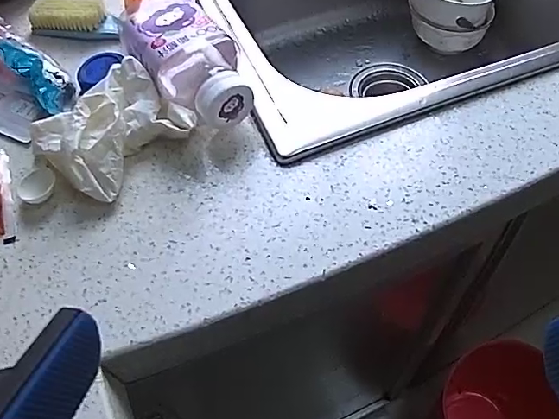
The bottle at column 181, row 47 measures 6.4 centimetres across.
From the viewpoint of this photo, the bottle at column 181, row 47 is 36.3 centimetres away.
